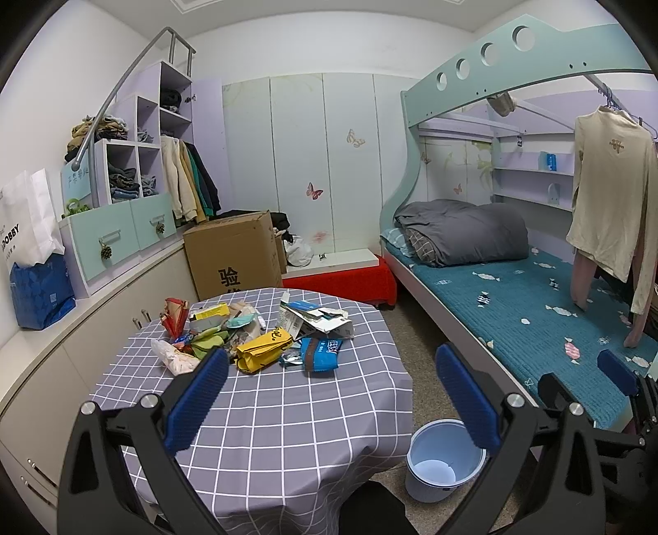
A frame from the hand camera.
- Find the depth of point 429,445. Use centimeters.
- 69.0 cm
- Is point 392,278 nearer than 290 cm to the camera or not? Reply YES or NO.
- YES
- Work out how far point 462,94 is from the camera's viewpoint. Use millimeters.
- 908 mm
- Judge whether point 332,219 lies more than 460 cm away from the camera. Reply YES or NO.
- NO
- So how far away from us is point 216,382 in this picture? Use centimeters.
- 9.7 cm
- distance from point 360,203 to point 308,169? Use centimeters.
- 47.4 cm
